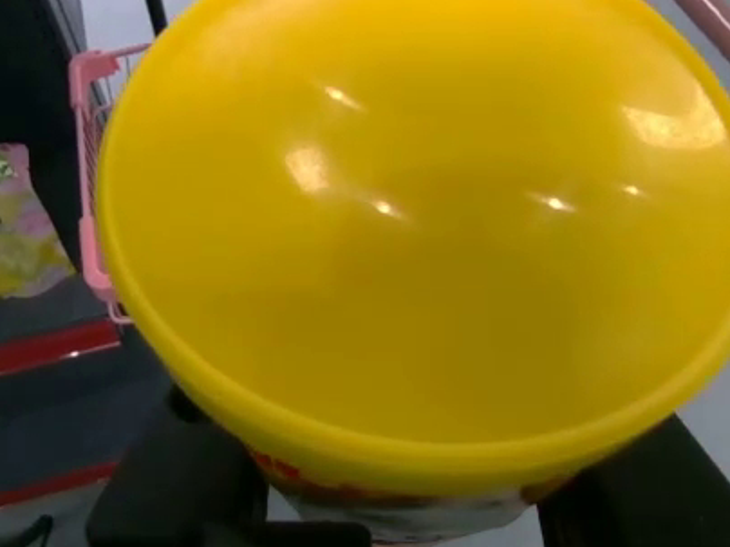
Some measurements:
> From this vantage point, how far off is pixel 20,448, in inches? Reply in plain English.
The estimated depth of pixel 20,448 from the camera is 39.4 in.
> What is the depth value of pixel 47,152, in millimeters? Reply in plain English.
From the viewpoint of this photo, pixel 47,152 is 787 mm away.
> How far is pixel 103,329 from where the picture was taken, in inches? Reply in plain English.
From the viewpoint of this photo, pixel 103,329 is 28.2 in away.
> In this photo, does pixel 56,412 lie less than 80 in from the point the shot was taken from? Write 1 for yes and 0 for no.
1
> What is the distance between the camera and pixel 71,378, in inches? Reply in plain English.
In camera coordinates, pixel 71,378 has a depth of 41.5 in.
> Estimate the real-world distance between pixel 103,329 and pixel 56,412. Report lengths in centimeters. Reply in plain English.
As the crow flies, pixel 103,329 to pixel 56,412 is 42.6 cm.
